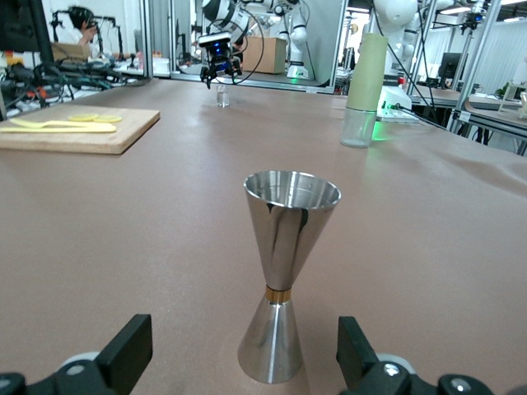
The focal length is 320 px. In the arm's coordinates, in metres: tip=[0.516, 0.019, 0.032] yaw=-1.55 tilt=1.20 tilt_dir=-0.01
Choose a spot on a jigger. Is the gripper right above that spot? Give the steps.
Jigger: at (288, 230)
Spot straight below the gripper: (243, 380)
Offset right in the image: about 0.017 m
Offset up in the image: about 0.003 m
Image right, in the arm's axes = (cos(yaw), sin(yaw)) = (cos(-1.55), sin(-1.55)) = (0.021, -1.000)
Image up, in the arm's axes = (-sin(yaw), cos(yaw)) = (1.000, 0.021)
Move = offset right * image right + offset up * image up = 0.017 * (0.021, -1.000) + 0.003 * (1.000, 0.021) = (0.003, -0.017) m
New position = tip + move = (0.516, 0.019) + (0.003, -0.017) = (0.519, 0.002) m
Distance to move = sqrt(0.003^2 + (-0.017)^2) = 0.017 m
Lined up (within 0.02 m)? 0.017 < 0.02, so yes
